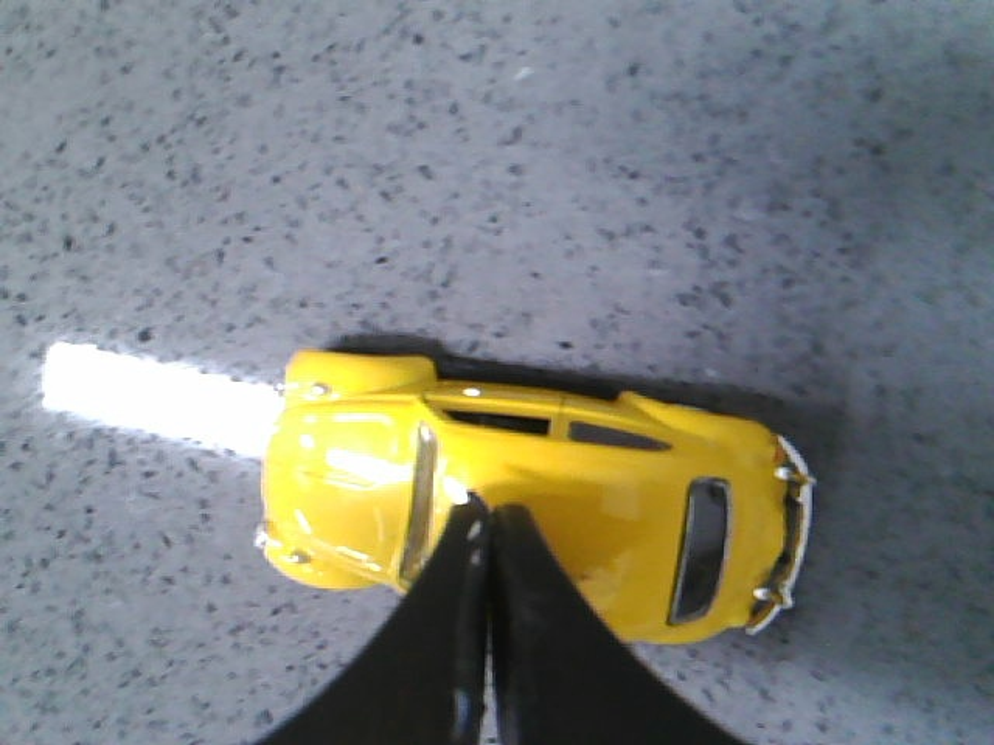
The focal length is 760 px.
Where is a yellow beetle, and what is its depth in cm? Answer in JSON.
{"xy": [671, 508], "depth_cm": 12.1}
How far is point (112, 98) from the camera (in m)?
0.150
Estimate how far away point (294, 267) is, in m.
0.151
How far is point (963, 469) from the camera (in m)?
0.145
